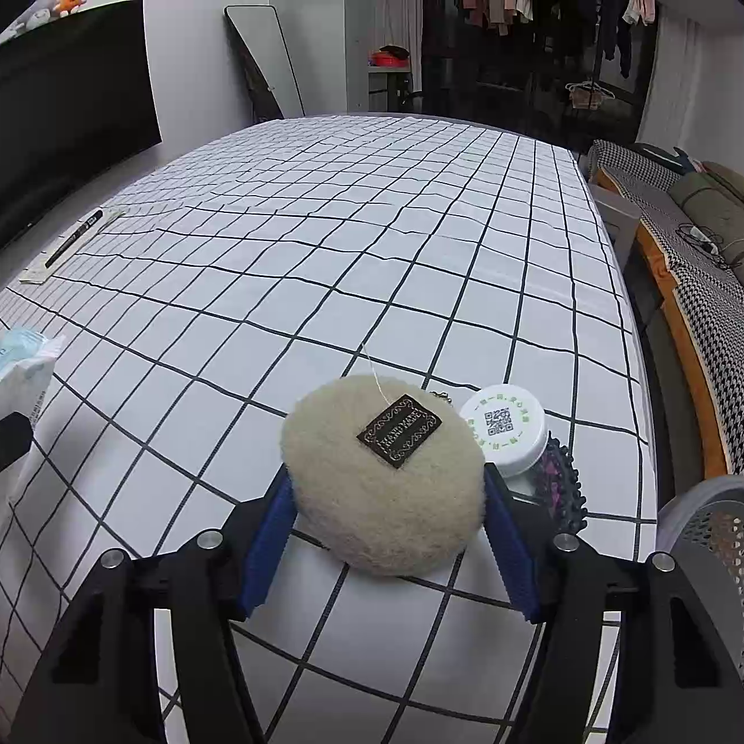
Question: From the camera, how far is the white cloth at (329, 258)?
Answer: 24.3cm.

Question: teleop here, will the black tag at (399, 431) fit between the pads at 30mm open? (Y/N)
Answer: Y.

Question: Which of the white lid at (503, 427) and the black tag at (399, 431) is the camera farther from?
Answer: The white lid.

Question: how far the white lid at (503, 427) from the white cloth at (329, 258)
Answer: 17.9cm.

